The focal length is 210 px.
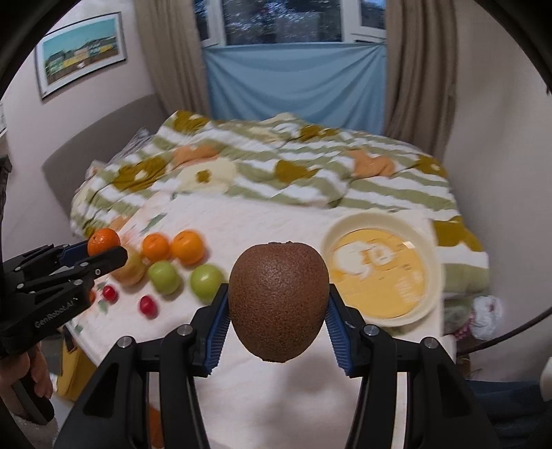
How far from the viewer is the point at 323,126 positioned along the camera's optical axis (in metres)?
1.189

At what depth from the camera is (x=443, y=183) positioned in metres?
0.696

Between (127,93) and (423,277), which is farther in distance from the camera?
(127,93)

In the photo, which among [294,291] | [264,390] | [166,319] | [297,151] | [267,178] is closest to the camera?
[294,291]

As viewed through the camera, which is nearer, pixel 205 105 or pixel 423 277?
pixel 423 277

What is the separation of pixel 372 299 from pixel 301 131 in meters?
1.053

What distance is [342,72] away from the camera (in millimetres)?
1047

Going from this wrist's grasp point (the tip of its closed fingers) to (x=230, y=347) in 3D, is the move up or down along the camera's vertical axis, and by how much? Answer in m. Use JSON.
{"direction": "down", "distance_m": 0.104}

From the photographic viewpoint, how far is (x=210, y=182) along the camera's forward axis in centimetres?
81.5

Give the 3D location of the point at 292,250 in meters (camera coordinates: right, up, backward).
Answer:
(0.008, -0.007, -0.104)

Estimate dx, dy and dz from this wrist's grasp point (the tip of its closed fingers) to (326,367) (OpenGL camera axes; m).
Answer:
(0.058, -0.120, -0.085)

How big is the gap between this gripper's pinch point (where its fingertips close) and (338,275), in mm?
187

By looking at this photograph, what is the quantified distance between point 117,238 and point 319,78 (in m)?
1.515

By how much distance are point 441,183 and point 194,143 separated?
3.902ft

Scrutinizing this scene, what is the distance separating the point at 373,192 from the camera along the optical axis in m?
0.727

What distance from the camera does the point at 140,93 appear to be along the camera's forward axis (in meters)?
1.130

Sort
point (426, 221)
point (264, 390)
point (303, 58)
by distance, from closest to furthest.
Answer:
point (264, 390), point (426, 221), point (303, 58)

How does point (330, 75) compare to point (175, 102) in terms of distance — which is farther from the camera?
point (175, 102)

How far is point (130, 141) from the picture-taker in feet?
3.722

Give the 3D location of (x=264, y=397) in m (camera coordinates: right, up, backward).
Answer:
(-0.014, -0.186, -0.193)

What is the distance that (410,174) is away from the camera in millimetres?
766

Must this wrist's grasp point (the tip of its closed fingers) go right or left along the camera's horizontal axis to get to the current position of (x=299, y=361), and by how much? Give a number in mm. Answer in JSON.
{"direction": "right", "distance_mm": 26}

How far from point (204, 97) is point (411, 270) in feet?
5.416

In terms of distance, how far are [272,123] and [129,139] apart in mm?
1035

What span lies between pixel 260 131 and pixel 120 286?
99.6cm

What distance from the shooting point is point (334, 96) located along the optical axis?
119.8cm

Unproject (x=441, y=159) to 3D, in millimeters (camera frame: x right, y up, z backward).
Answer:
(1049, 492, -978)
